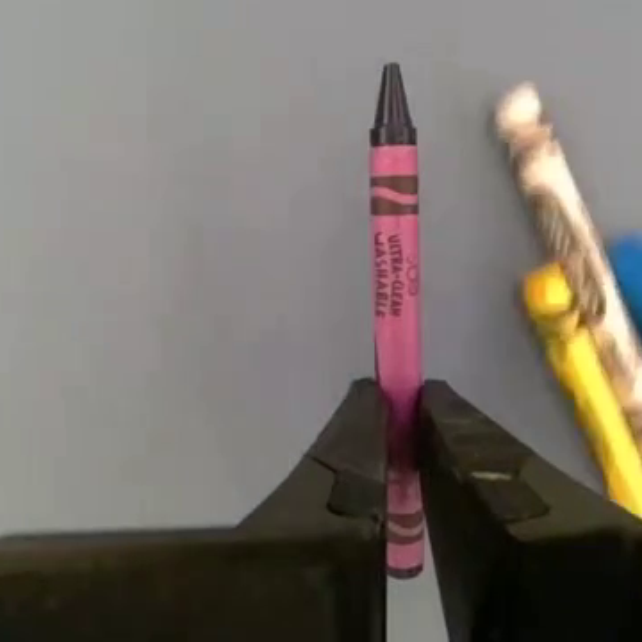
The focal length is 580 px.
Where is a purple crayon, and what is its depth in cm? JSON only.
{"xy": [391, 134], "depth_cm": 9.0}
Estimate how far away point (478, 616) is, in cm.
7.1
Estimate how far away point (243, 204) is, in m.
0.126
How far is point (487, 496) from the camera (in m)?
0.066
